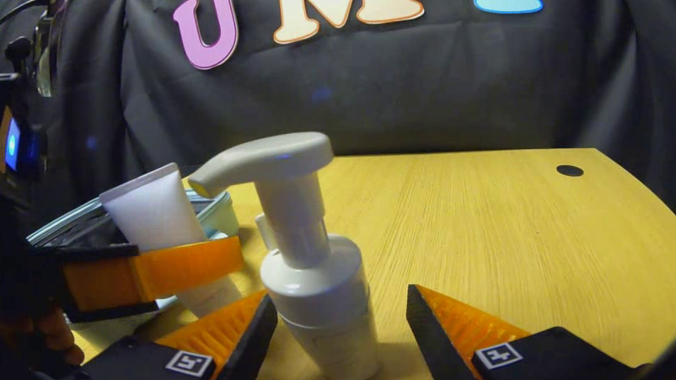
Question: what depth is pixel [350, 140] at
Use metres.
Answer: Roughly 0.663 m from the viewpoint.

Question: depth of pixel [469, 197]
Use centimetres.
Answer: 38.2 cm from the camera.

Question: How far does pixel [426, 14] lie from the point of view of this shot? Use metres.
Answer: That's 0.450 m.

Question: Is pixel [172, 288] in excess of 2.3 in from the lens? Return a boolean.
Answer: True

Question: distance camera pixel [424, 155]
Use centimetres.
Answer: The camera is 60.3 cm from pixel [424, 155].

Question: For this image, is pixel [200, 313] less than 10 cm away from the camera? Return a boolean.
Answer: False

